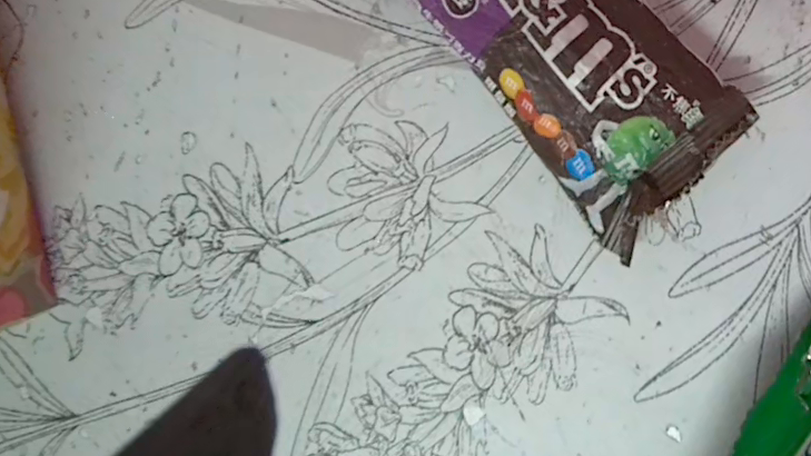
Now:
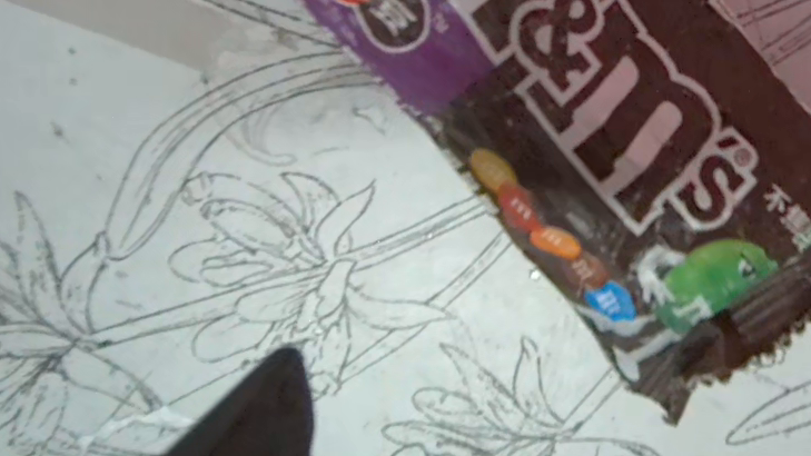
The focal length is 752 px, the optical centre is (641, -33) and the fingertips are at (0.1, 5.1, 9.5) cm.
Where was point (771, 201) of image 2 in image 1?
[666, 93]
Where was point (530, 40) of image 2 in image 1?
[528, 1]
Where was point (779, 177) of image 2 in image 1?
[669, 80]
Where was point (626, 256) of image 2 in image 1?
[586, 128]
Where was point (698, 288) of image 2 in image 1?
[627, 148]
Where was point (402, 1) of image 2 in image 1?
out of view
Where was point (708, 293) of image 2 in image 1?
[633, 150]
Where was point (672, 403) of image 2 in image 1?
[622, 242]
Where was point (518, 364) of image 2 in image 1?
[533, 243]
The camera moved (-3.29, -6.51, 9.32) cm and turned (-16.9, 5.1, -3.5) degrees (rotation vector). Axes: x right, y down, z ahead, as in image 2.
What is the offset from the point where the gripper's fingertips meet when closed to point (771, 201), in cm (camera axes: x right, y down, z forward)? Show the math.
In image 1: (666, 93)
Lens distortion: small
Corrected for the turn = (666, 93) rotated by (16.9, -5.1, 3.5) degrees = (598, -131)
Disparity in y = -131 - 201 = -332 px
Pixels from centre = -131 - (-33) = -98 px
Depth = (focal length × move down - pixels from centre × move ahead) / disparity = (752 × (-6.51) - (-98) × 9.32) / (-332) = (-4895.52 - (-913.36)) / (-332) = -3982.16 / (-332) = 12.0 cm
Right of the camera ≈ 2.1 cm
Down from the camera ≈ 3.5 cm
Offset = (right, down, depth) - fingertips = (2.1, 3.5, 12.0) - (0.1, 5.1, 9.5) = (2.0, -1.6, 2.5) cm
Between the fingers? no
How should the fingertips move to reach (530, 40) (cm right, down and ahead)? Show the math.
In image 1: (528, 1)
Lens distortion: small
Corrected for the turn = (528, 1) rotated by (16.9, -5.1, 3.5) degrees = (458, -236)
Disparity in y = -236 - 40 = -276 px
Pixels from centre = -236 - (-33) = -203 px
Depth = (focal length × move down - pixels from centre × move ahead) / disparity = (752 × (-6.51) - (-203) × 9.32) / (-276) = (-4895.52 - (-1891.96)) / (-276) = -3003.56 / (-276) = 10.9 cm
Right of the camera = (x - centre x) × depth / focal length = (530 - 641) × 10.9 / 752 = -1.6 cm
Down from the camera = (y - centre y) × depth / focal length = (40 - (-33)) × 10.9 / 752 = 1.1 cm
Offset = (right, down, depth) - fingertips = (-1.6, 1.1, 10.9) - (0.1, 5.1, 9.5) = (-1.7, -4.0, 1.4) cm
Between the fingers? no
